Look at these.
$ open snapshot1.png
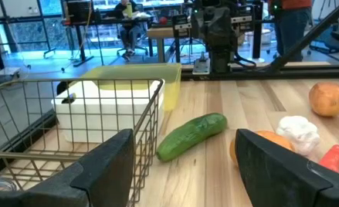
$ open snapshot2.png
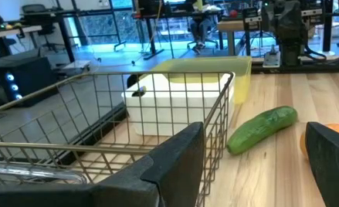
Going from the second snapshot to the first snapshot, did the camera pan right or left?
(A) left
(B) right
B
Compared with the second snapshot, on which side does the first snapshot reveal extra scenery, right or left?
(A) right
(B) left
A
